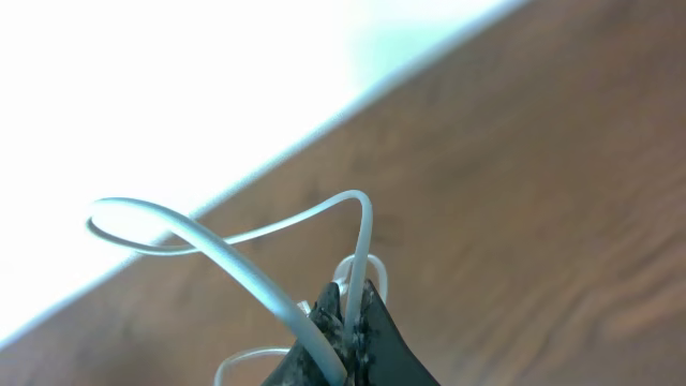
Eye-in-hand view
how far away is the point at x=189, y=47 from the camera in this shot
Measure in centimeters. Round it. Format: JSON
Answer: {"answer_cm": 30}
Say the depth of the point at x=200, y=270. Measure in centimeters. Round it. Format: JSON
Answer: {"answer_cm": 48}
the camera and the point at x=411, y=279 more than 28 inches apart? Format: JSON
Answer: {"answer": false}
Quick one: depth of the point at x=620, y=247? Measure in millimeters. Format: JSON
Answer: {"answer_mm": 320}
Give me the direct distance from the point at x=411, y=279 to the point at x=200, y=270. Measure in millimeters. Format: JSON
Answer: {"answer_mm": 288}
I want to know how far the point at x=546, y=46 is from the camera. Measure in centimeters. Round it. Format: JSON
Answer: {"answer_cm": 39}
